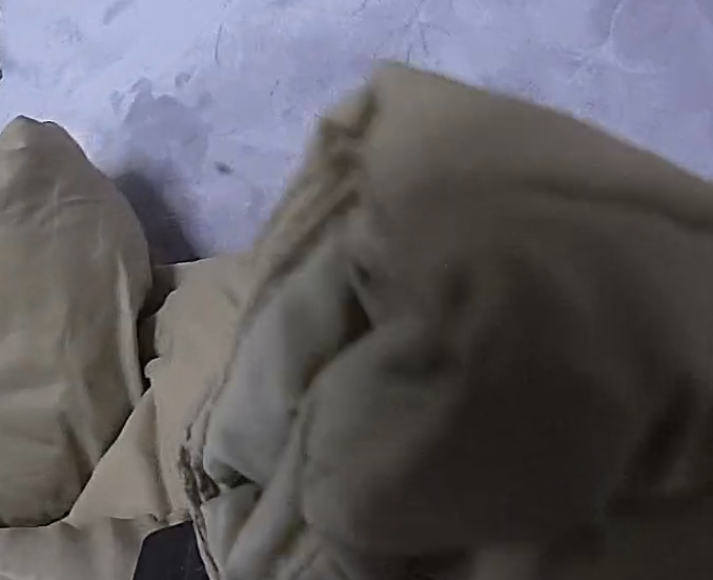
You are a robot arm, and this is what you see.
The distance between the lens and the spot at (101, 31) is 12.2 inches.
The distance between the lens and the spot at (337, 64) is 8.5 inches.
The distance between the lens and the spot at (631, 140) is 6.7 inches.
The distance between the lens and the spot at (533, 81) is 7.4 inches.
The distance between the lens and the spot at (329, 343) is 3.3 inches.
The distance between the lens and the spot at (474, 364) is 3.2 inches.
